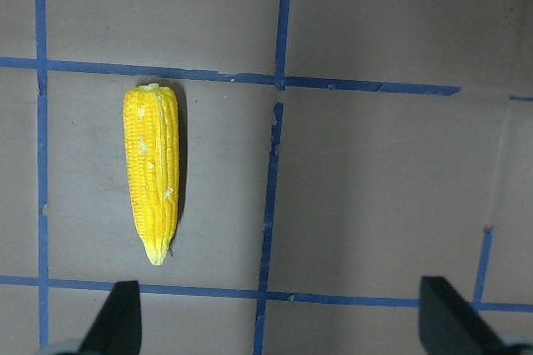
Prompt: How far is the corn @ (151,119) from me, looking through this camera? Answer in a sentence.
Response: It's roughly 41.8 cm from the lens.

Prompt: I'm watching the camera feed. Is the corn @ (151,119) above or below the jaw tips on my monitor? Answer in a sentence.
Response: In the frame, the corn @ (151,119) is above the jaw tips.

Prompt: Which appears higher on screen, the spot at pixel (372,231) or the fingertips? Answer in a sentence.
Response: In the frame, the spot at pixel (372,231) appears higher than the fingertips.

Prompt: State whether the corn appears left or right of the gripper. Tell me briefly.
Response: Left!

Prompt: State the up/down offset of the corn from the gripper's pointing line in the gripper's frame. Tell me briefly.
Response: Just 3.6 cm up.

